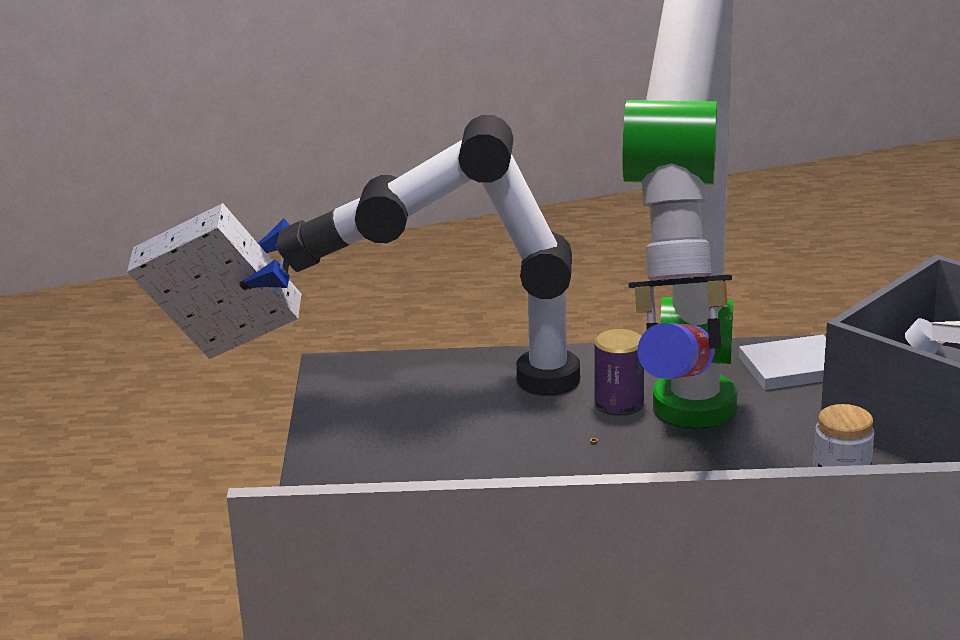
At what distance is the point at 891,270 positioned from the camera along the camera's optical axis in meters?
4.585

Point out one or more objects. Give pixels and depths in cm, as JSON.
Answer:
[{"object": "cap", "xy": [922, 336], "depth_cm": 242.2}]

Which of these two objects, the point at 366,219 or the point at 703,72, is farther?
the point at 366,219

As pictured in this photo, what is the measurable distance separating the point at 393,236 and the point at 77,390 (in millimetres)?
1931

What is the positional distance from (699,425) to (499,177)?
46.5 cm

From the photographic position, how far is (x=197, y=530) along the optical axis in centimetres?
355.8

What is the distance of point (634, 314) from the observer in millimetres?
4398

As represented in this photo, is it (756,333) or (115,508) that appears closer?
(115,508)

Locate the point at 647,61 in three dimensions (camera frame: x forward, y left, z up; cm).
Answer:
(498.3, -49.9, 77.0)

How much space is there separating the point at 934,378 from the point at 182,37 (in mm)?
2760

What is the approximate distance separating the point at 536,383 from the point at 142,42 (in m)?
2.309

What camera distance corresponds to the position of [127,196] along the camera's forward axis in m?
4.628

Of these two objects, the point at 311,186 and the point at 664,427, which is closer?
the point at 664,427

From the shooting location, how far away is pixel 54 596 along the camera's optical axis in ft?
11.031

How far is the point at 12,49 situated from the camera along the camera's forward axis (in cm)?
435.7

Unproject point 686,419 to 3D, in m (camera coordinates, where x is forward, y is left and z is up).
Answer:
(2.446, -0.302, -0.145)

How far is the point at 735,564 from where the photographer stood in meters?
1.996

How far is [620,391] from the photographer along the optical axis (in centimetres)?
247.5
